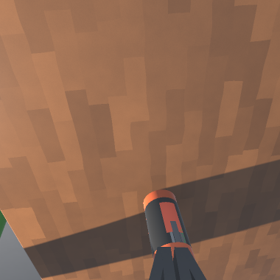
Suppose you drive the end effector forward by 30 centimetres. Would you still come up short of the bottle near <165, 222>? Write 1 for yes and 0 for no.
0
